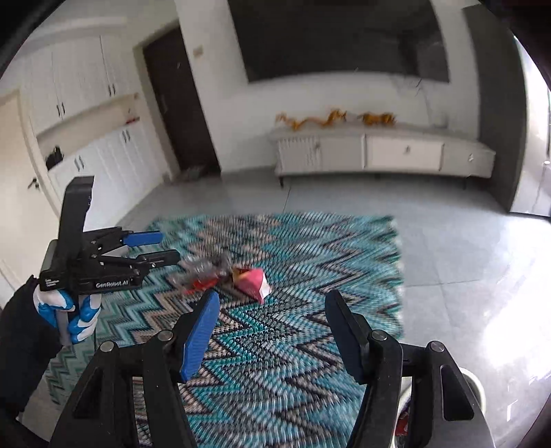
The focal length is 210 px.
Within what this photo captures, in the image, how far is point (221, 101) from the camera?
140.0 cm

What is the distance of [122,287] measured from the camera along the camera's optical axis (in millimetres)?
157

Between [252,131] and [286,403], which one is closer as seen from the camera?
[286,403]

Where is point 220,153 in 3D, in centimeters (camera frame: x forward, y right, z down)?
(173.4, -46.0, -76.4)

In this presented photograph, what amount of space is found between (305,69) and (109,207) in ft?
7.224

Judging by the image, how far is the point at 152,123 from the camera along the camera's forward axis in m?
2.066

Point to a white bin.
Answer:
[477, 386]

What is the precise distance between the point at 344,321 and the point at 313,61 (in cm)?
159.0

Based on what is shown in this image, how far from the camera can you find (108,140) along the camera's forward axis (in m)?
1.580

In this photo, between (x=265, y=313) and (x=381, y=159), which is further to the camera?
(x=381, y=159)

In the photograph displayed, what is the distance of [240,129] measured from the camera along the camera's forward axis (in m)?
1.531

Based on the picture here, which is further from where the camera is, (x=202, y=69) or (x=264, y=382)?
(x=202, y=69)

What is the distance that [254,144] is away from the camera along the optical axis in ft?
5.230

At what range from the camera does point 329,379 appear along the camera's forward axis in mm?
170

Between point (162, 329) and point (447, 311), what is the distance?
90.2 centimetres

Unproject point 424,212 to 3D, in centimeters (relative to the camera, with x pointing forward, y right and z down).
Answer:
(102.8, 91.5, -16.6)

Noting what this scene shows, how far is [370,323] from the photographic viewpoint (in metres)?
0.204

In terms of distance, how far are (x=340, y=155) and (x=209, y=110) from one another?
1121 mm
